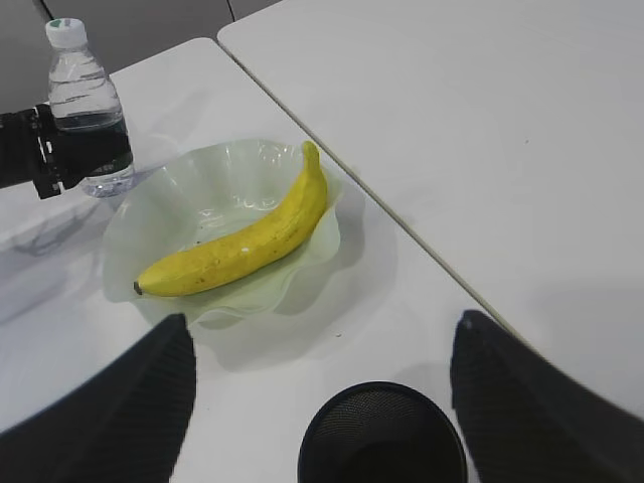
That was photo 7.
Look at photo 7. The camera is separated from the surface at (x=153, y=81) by 74.2 centimeters.
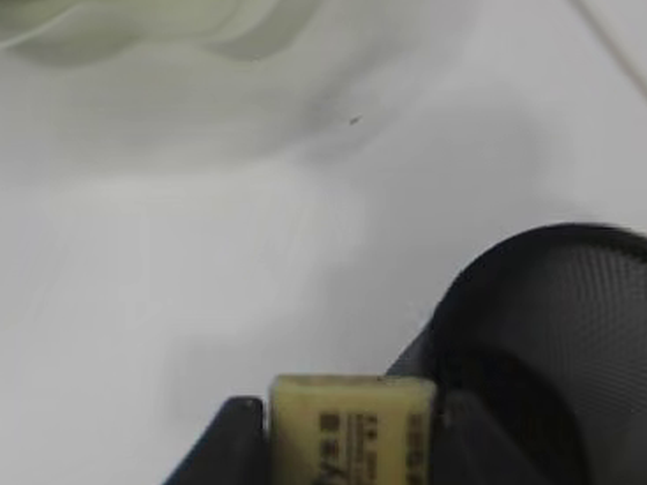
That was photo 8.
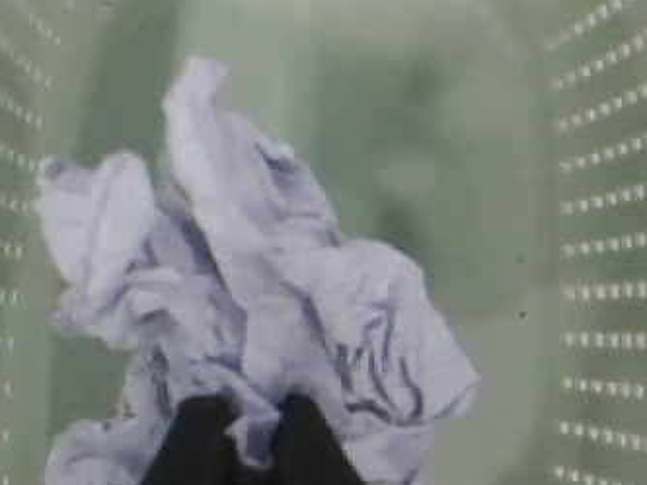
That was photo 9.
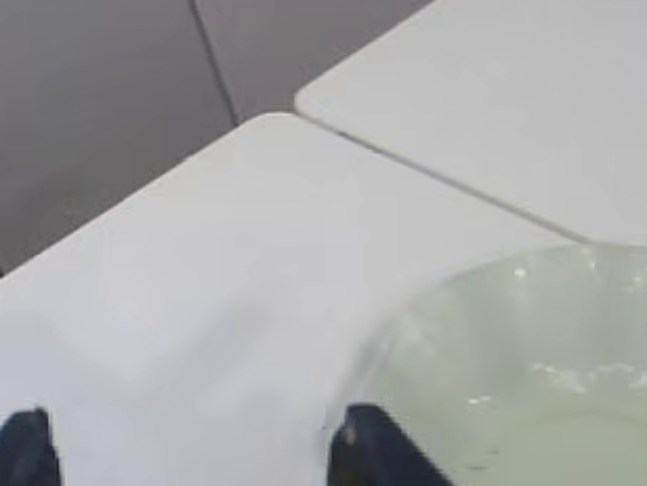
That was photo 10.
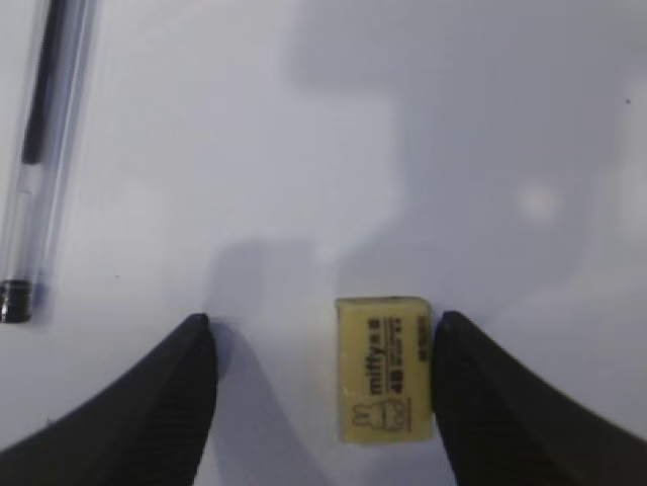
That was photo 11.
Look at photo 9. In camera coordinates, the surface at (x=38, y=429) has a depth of 22.7 centimeters.
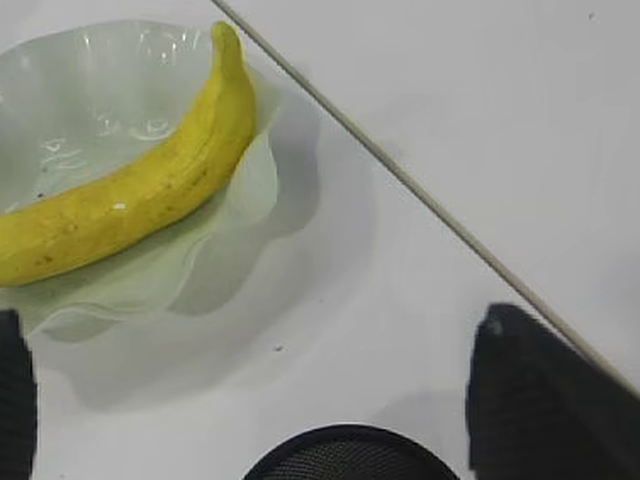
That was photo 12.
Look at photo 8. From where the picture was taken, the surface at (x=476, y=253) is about 31.0 centimeters away.
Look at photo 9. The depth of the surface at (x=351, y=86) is 24.9 centimeters.
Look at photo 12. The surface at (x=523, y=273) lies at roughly 43.5 centimeters from the camera.
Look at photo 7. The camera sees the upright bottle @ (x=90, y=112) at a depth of 46.8 centimeters.
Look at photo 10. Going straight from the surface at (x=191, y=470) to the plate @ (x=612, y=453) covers 21.8 centimeters.
